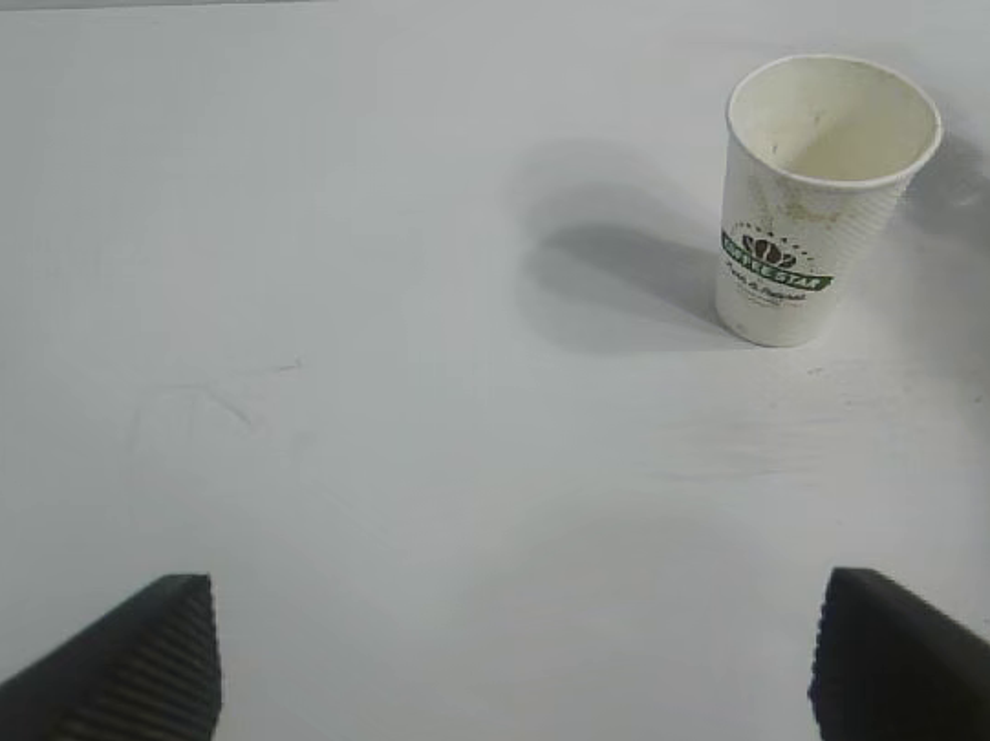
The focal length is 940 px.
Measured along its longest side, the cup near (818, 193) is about 0.125 meters.
